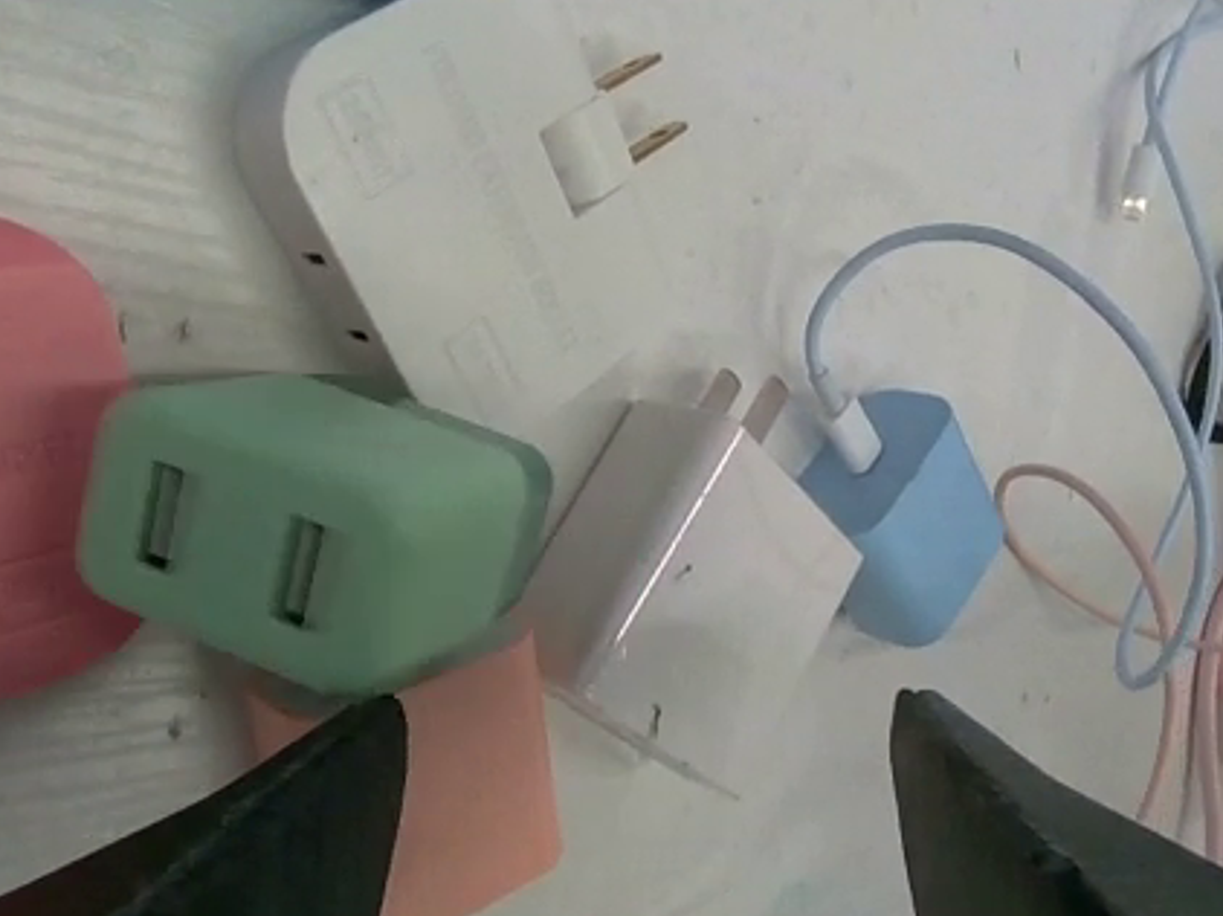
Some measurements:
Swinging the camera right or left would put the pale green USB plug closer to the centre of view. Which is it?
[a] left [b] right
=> a
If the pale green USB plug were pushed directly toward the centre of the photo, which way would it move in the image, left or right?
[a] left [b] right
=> b
